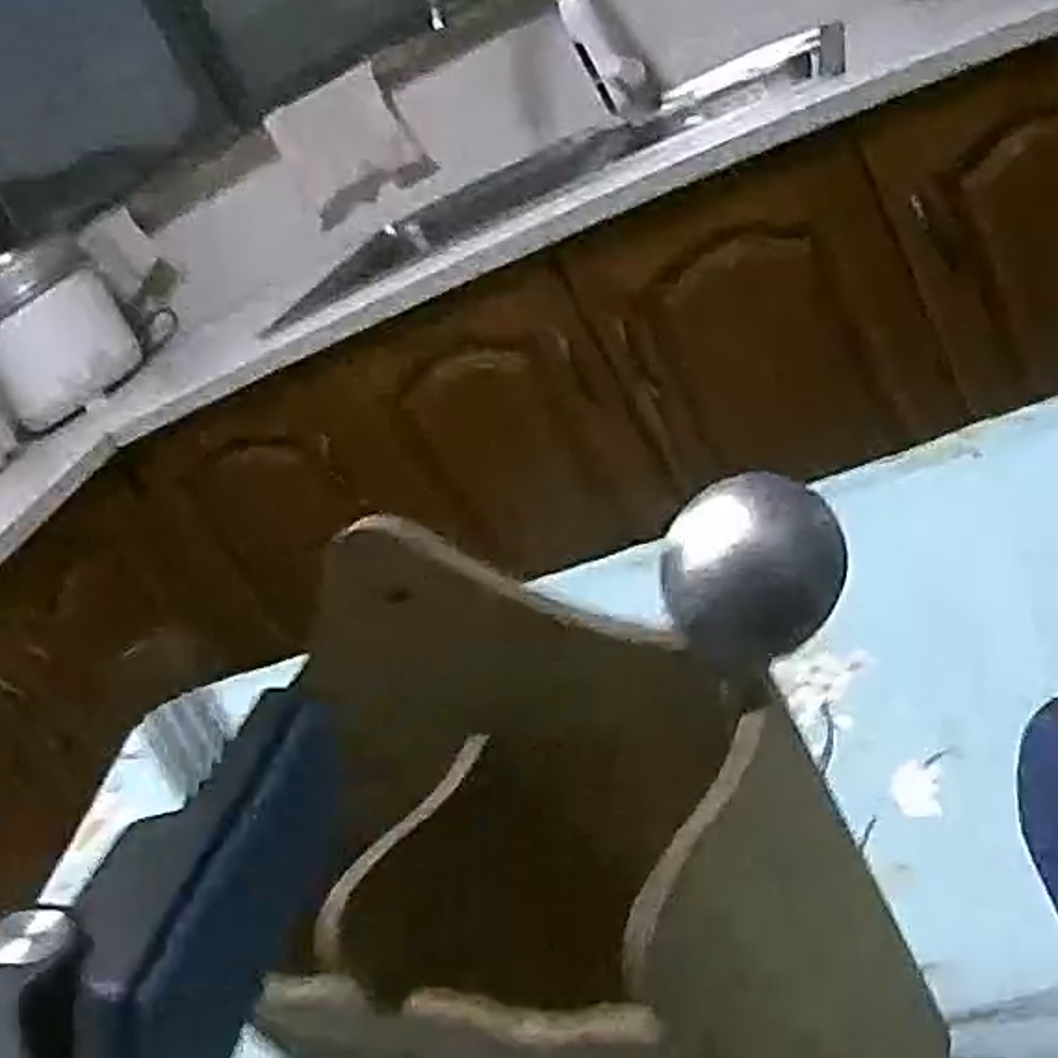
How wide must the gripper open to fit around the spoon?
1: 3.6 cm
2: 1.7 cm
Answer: 1: 3.6 cm
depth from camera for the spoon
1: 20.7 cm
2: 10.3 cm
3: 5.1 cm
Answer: 1: 20.7 cm
